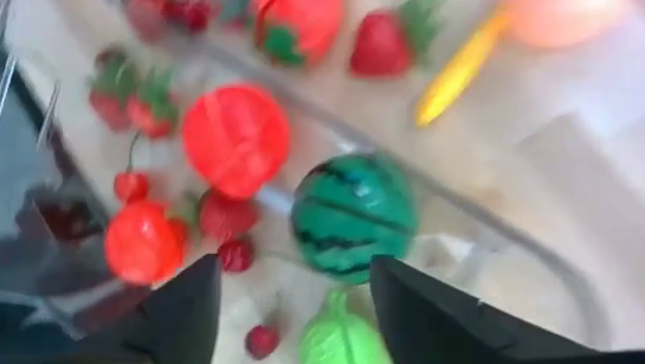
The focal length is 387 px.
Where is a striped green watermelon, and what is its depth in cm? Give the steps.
Pixel: (353, 218)
Edges: (302, 252), (406, 178)
Size in the image = sqrt((406 - 302)**2 + (252 - 178)**2) = 128 px
Actual size ~ 5.7 cm
Distance from the camera = focal length * actual size / size in the image = 387 * 5.7 / 128 = 17.2 cm
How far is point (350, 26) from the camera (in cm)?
21.1
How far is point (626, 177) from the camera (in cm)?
17.4
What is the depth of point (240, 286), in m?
0.259
